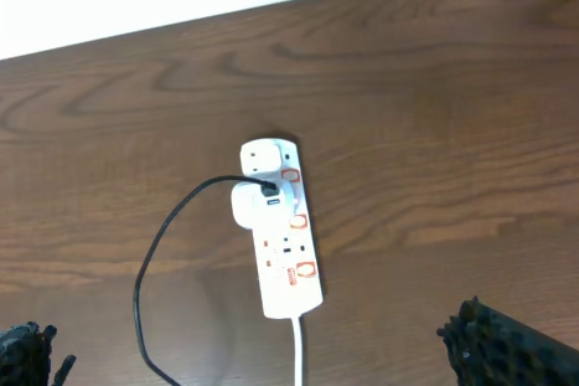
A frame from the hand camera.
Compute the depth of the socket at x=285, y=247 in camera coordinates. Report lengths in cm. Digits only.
45.0
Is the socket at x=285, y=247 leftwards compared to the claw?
no
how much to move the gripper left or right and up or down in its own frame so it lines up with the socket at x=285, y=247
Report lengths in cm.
right: 5.3, down: 16.4
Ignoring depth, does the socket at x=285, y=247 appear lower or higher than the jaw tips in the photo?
higher
